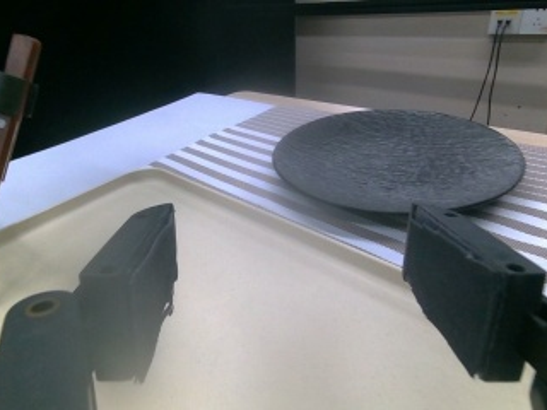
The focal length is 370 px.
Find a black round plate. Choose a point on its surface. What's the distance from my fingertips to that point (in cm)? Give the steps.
Where the fingertips would meet: at (286, 226), depth ≈ 11.2 cm
Black round plate: at (376, 161), depth ≈ 35.0 cm
Forward = object depth - fingertip depth = 35.0 - 11.2 = 23.8 cm
Right of the fingertips ≈ 10.4 cm
Down from the fingertips ≈ -4.7 cm
Distance = √(forward² + right² + down²) = √(23.8² + 10.4² + (-4.7)²) = 26.4 cm
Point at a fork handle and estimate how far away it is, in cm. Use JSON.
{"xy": [24, 46], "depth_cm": 22.8}
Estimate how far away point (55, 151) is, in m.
0.499
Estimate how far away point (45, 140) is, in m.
0.786
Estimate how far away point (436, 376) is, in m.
0.170
